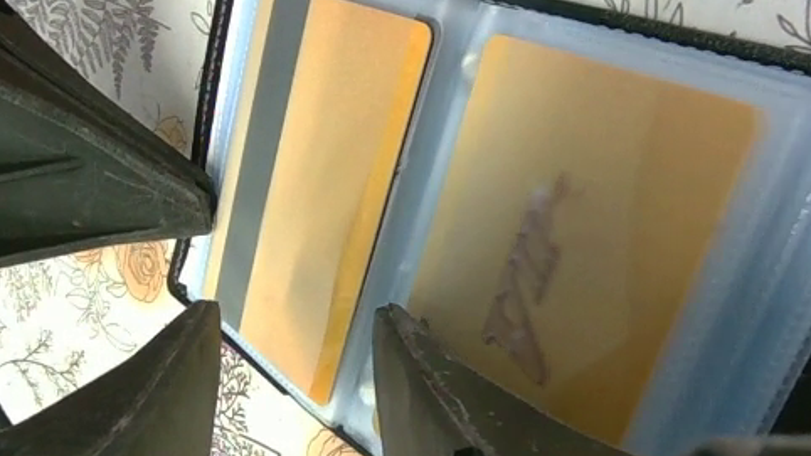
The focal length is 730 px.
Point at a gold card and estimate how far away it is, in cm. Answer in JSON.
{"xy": [603, 150], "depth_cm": 11.6}
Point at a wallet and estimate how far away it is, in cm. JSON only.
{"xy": [672, 212], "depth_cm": 10.9}
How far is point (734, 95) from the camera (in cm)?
10.3
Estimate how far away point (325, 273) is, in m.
0.163
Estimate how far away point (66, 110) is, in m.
0.178
